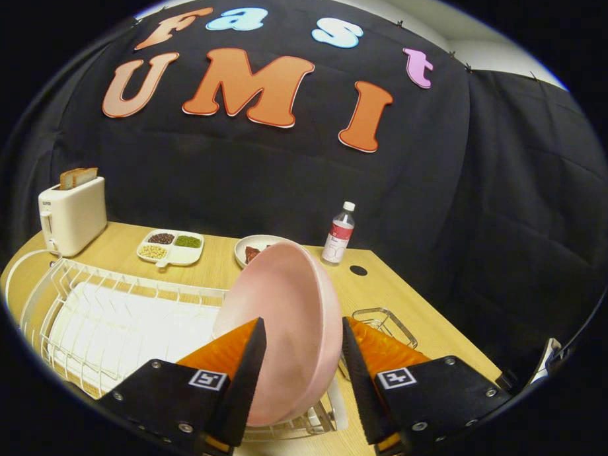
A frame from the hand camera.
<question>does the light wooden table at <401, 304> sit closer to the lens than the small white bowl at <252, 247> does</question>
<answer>Yes.</answer>
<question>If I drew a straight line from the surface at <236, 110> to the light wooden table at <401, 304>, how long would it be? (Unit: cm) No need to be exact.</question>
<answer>Roughly 72 cm.</answer>
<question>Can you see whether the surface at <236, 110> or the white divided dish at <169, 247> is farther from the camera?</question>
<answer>The surface at <236, 110>.</answer>
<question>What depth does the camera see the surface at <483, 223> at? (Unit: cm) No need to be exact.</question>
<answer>Roughly 67 cm.</answer>
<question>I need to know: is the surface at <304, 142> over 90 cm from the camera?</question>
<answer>No.</answer>
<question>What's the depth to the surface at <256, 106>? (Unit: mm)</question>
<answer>Roughly 516 mm.</answer>
